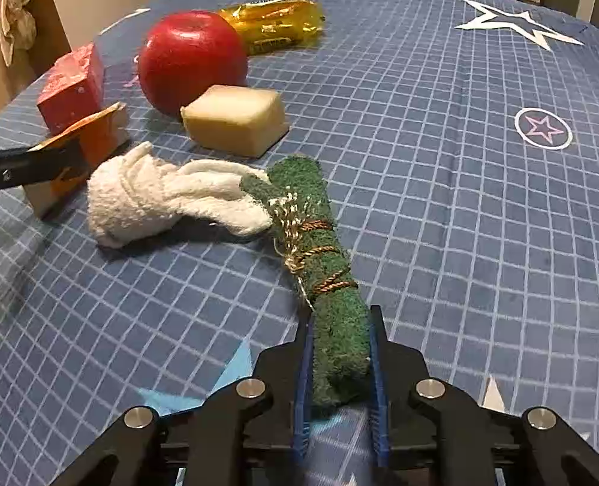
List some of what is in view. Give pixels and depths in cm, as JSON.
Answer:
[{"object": "pale yellow block", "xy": [237, 117], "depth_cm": 18.2}, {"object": "yellow packet", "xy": [276, 21], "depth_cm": 27.1}, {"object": "white cloth wad", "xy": [160, 198], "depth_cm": 15.2}]

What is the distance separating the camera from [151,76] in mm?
200

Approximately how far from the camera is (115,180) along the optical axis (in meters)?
0.150

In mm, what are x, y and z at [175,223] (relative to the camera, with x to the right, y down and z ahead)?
(-60, -9, 171)

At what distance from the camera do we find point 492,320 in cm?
12.1

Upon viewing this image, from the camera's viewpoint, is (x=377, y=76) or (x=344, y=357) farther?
(x=377, y=76)

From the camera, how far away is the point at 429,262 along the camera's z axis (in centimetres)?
14.1

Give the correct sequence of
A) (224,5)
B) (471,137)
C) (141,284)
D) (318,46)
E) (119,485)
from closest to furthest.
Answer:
1. (119,485)
2. (141,284)
3. (471,137)
4. (318,46)
5. (224,5)

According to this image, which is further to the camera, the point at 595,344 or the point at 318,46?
the point at 318,46

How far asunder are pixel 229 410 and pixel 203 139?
0.163m

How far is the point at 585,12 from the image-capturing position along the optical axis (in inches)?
52.69

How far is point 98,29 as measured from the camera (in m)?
1.220

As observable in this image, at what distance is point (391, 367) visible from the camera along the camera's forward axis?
0.088 meters

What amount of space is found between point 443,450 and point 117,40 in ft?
1.754

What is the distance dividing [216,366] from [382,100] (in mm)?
180

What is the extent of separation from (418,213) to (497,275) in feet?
0.149

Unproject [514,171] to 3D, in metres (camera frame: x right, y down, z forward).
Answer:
(0.110, -0.036, 0.164)

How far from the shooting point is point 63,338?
13.9 centimetres
